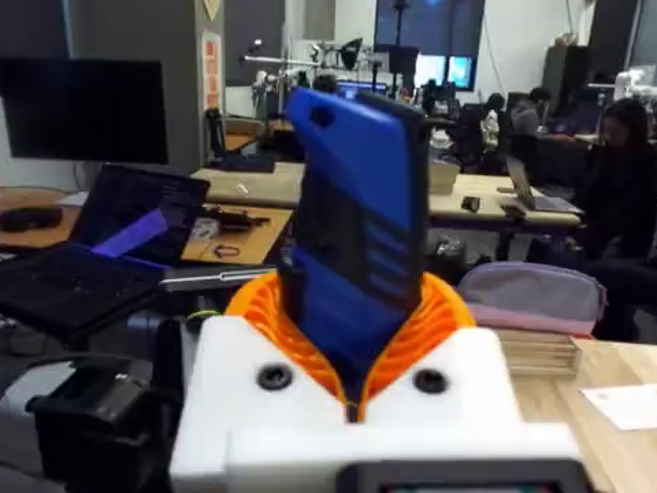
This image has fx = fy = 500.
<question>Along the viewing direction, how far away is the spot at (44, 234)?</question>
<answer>4.9 ft.</answer>
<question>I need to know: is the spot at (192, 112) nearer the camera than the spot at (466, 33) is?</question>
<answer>Yes.</answer>
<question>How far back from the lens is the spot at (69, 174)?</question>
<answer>8.1 ft.</answer>
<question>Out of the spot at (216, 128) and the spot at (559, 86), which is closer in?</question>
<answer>The spot at (216, 128).</answer>
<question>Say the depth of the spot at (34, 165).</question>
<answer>7.5 ft.</answer>
